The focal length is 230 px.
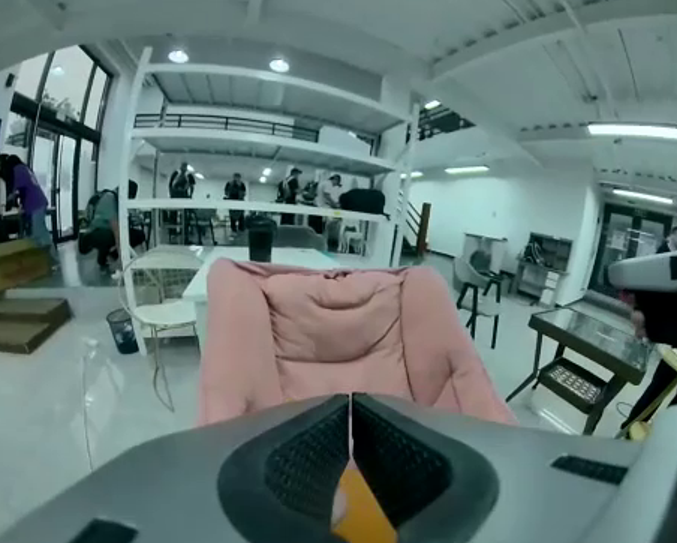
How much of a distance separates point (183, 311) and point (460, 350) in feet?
4.21

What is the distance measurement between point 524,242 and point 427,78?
3640 mm

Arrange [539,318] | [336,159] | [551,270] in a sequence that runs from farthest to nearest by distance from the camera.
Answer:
[551,270], [336,159], [539,318]

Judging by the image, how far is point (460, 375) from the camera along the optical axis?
19.37 inches

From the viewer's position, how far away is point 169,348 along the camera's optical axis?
1494mm

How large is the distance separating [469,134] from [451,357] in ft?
15.56

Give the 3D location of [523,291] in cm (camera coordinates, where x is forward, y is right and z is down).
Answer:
(372.7, 369.8, 37.8)

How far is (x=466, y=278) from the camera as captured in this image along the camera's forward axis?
1831mm

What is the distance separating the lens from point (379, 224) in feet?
7.34

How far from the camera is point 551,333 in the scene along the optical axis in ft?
2.72

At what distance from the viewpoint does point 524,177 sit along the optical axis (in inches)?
143.66

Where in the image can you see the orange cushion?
(364, 531)

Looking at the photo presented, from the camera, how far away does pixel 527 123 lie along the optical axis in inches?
98.57

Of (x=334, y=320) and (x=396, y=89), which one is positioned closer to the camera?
(x=334, y=320)

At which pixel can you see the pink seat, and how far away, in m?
(328, 327), 0.527 m

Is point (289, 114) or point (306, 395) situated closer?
point (306, 395)

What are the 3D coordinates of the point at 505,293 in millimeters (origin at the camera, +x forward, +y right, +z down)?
(3872, 3341, 415)

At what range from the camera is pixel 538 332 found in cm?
90.3

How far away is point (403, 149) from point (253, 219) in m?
1.69
